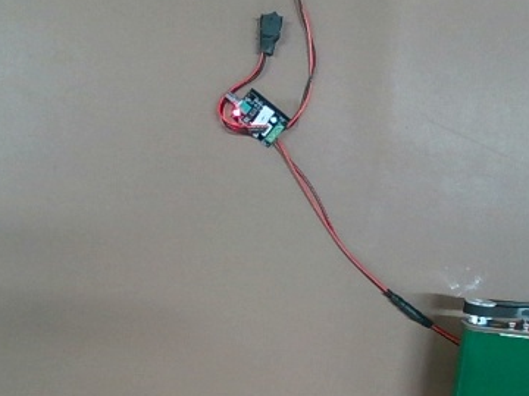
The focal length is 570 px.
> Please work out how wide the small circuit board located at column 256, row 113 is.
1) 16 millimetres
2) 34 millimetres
2
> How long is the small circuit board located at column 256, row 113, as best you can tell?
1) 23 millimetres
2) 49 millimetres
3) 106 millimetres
2
